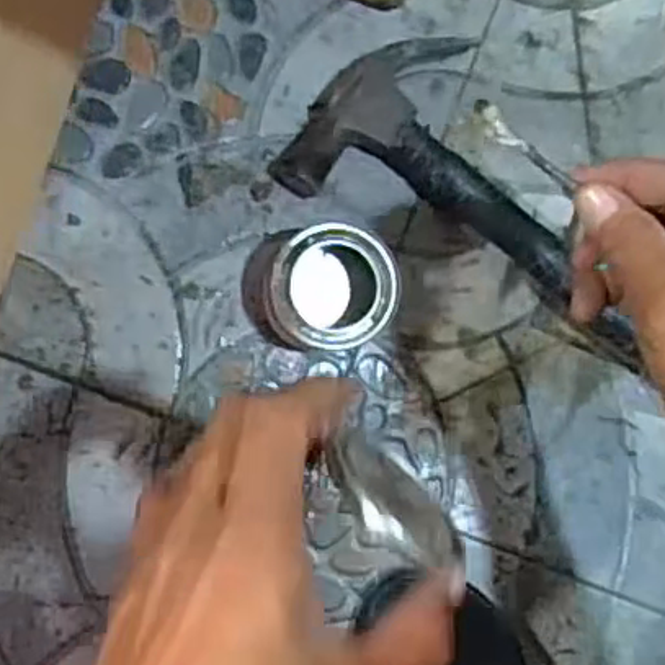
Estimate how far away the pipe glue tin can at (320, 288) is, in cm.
53.8
